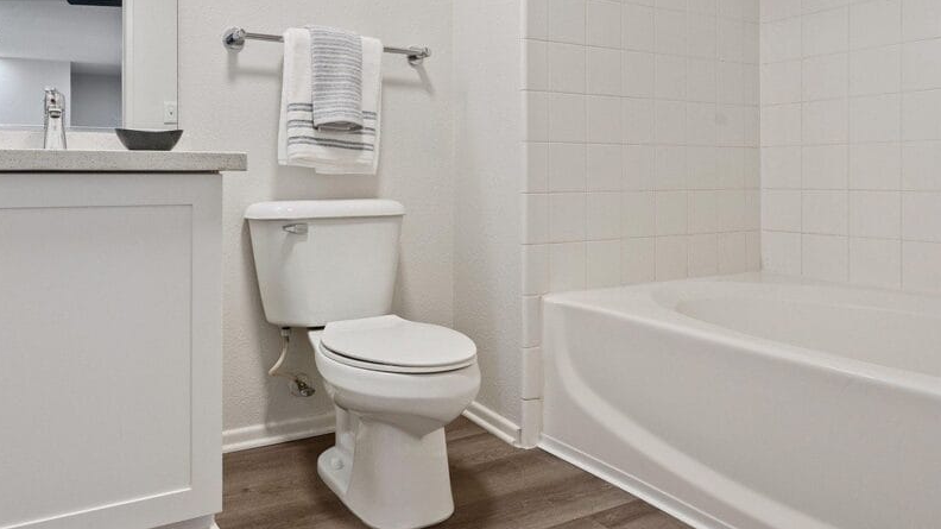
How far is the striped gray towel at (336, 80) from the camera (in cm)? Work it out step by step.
Endpoints: (335, 30), (338, 131)
True span ≈ 29.0 cm
Span in the image = sqrt((338 - 335)^2 + (131 - 30)^2) = 101 px
Focal length ≈ 690 px
Distance = focal length * true span / span in the image = 690 * 29.0 / 101 = 198.1 cm
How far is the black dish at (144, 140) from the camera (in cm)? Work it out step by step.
Endpoints: (116, 135), (182, 135)
True span ≈ 15.3 cm
Span in the image = 182 - 116 = 66 px
Distance = focal length * true span / span in the image = 690 * 15.3 / 66 = 160.0 cm
